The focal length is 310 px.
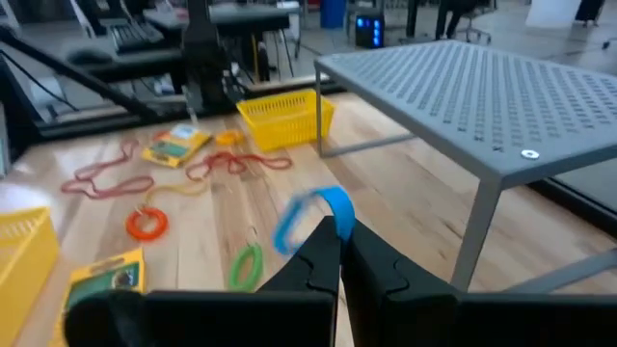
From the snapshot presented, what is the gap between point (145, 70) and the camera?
944mm

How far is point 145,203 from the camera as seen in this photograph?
0.427 m

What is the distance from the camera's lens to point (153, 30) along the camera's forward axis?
1143 millimetres

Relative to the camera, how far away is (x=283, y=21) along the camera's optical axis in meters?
1.117

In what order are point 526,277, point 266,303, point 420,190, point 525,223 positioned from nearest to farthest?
point 266,303, point 526,277, point 525,223, point 420,190

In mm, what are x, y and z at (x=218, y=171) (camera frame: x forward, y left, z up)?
(490, 141, 5)

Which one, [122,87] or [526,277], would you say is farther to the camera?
[122,87]

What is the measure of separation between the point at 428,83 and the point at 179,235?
1.068ft

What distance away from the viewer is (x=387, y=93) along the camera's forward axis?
30.1 cm

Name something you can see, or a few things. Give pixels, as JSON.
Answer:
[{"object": "blue rubber band", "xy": [313, 217]}]

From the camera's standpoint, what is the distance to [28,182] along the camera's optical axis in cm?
49.0

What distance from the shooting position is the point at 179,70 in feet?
3.287

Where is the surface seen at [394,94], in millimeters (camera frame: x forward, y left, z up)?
(294, -81, 75)

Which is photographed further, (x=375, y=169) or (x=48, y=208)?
(x=375, y=169)

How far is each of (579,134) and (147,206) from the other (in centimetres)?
45.9

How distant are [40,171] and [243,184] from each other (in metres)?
0.358

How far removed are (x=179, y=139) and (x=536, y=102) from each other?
515 mm

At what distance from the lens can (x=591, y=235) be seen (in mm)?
340
